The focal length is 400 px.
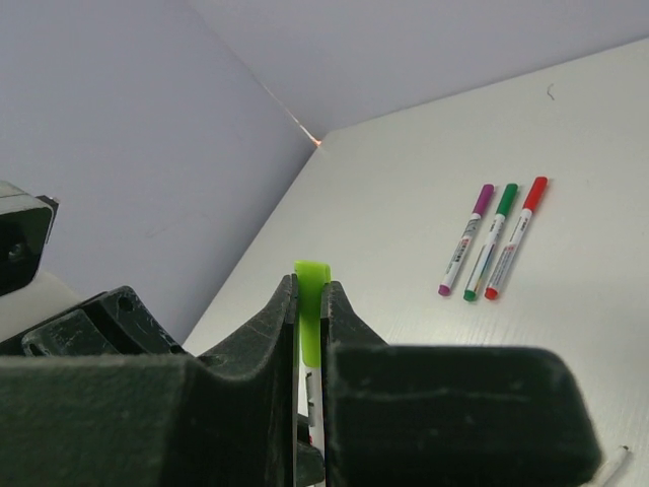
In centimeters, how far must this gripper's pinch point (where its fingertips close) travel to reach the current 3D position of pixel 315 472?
7.7

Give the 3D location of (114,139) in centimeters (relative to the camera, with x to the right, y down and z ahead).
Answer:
(-36.1, -16.7, 65.4)

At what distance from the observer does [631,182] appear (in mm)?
344

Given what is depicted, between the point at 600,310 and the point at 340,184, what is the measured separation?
0.46 metres

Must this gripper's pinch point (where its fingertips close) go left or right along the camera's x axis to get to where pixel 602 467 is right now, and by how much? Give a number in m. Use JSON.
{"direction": "right", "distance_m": 0.023}

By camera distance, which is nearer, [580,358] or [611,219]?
[580,358]

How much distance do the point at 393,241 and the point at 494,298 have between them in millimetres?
164

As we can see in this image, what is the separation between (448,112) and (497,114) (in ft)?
0.31

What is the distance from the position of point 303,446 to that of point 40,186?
0.63m

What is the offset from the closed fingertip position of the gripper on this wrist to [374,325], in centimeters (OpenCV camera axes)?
(4.9, 7.4, 28.1)

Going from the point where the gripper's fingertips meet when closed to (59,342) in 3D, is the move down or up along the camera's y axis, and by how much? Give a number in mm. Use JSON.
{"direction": "down", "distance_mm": 21}

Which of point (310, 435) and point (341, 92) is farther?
point (341, 92)

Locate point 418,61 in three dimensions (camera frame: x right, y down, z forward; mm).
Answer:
(132, -275, 609)

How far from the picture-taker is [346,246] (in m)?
0.56

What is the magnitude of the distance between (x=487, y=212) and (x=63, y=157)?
24.33 inches

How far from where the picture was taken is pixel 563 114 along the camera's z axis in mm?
448

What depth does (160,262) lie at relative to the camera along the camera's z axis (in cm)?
70.5

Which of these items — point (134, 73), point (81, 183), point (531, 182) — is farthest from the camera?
point (134, 73)

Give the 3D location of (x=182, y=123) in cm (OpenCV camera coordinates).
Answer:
(-27.5, -21.4, 72.6)

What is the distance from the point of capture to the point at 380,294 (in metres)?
0.46

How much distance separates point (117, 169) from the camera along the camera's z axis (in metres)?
0.66

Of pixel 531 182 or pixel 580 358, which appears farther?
pixel 531 182

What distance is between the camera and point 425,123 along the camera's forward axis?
63.1cm

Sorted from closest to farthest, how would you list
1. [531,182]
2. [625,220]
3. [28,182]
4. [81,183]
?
[625,220]
[531,182]
[28,182]
[81,183]

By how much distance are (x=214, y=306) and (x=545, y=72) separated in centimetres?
61.5

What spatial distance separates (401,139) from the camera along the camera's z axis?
64.6 centimetres

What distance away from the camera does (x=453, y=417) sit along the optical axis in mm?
31
